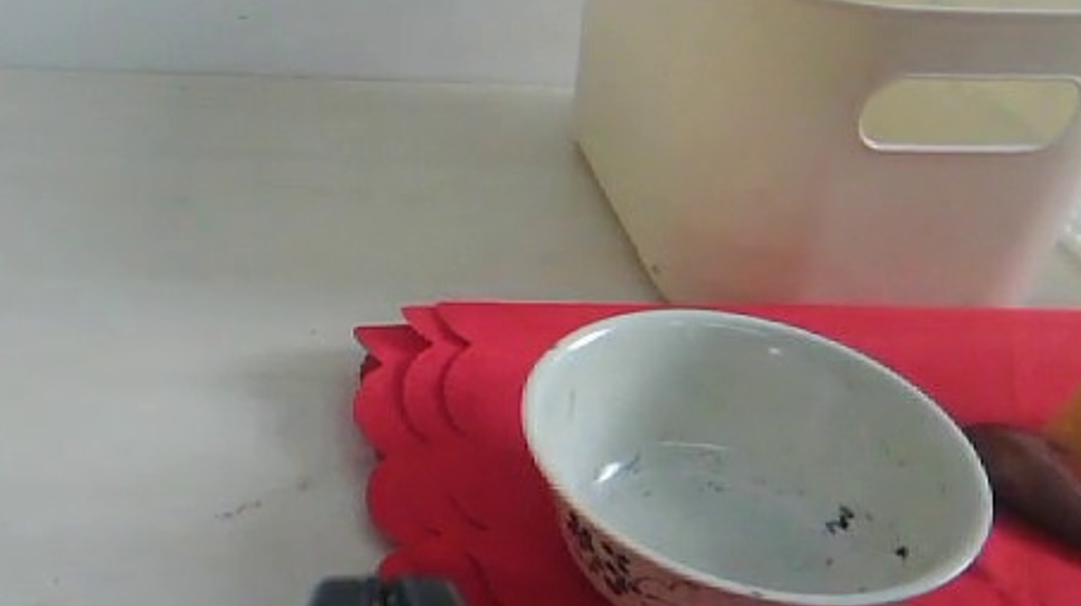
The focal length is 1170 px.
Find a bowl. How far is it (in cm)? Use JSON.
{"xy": [760, 487], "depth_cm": 37.0}
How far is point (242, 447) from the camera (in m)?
0.41
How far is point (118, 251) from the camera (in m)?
0.51
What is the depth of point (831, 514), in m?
0.35
